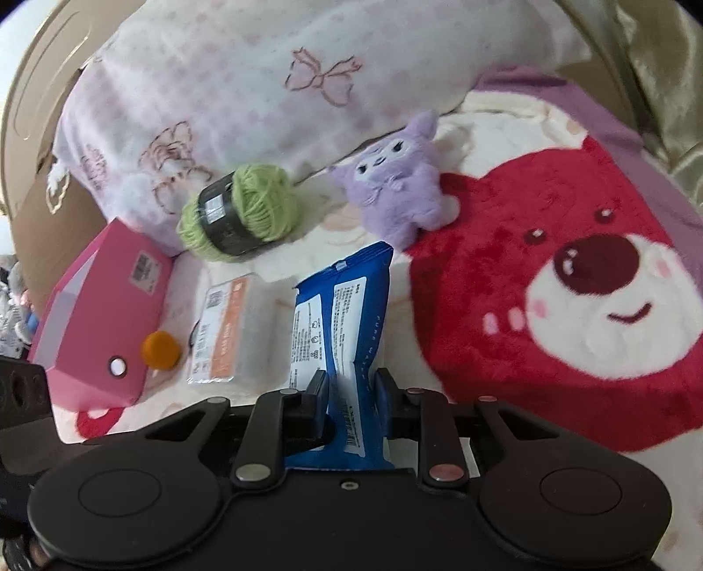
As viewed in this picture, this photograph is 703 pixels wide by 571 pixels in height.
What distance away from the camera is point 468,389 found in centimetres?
14.6

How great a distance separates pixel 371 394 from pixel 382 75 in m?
0.265

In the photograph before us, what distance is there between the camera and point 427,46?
8.43 inches

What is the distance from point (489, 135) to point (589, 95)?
0.110 metres

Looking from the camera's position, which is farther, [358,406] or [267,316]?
[267,316]

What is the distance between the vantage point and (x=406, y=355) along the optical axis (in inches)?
6.85

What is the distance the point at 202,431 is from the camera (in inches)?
2.84

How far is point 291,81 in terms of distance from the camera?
256 millimetres

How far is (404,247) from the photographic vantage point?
0.207 metres

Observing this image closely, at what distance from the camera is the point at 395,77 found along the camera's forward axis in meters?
0.239

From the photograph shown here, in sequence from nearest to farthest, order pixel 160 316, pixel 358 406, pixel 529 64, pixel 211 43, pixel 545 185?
1. pixel 358 406
2. pixel 545 185
3. pixel 529 64
4. pixel 211 43
5. pixel 160 316

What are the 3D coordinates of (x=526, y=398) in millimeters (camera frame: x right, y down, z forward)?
(80, 42, 128)

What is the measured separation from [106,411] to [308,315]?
36.0cm

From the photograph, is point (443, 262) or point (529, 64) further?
point (529, 64)

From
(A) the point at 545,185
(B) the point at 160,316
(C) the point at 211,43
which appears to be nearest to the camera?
(A) the point at 545,185

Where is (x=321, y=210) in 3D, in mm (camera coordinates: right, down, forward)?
(-24, -83, 280)

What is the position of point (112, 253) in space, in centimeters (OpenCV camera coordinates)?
(-27.6, -6.0, 30.9)

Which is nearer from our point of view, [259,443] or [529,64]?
[259,443]

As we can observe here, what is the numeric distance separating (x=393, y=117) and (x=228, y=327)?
0.772ft

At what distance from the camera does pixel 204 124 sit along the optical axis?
11.85 inches

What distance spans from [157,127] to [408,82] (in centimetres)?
30.1

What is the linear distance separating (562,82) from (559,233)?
0.556 ft

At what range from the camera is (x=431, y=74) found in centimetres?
23.2
